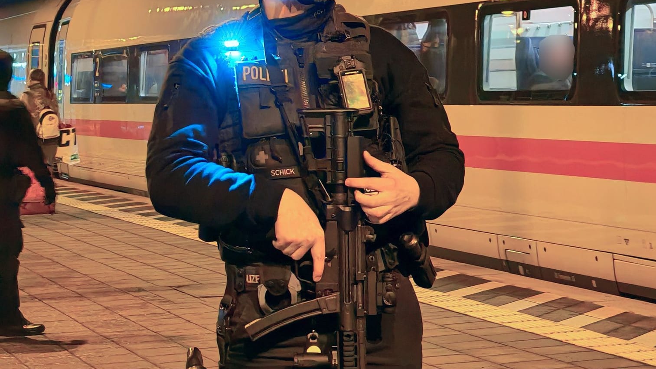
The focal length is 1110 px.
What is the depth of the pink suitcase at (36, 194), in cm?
810.2
